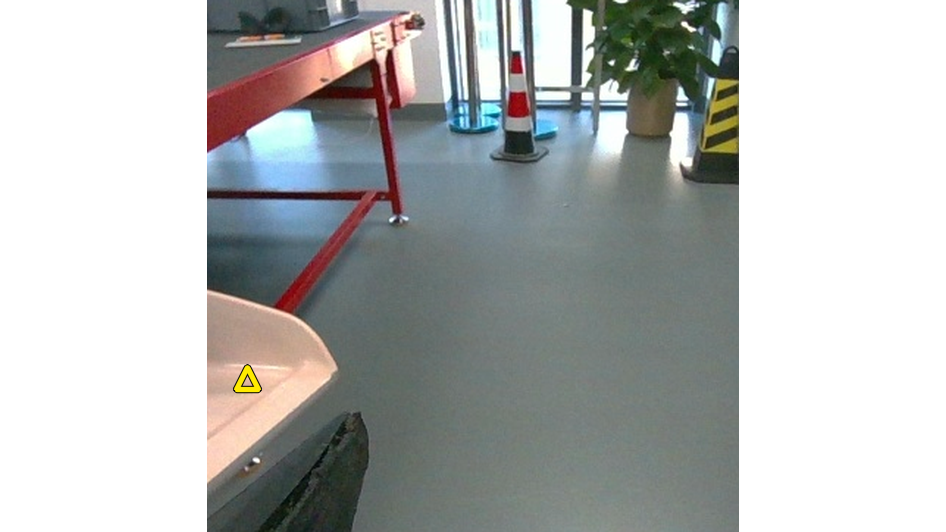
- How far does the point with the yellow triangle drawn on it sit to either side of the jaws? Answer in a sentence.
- For the point with the yellow triangle drawn on it: 17.3 cm to the left.
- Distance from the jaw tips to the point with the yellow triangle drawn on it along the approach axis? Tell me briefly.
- Approx. 16.9 cm.
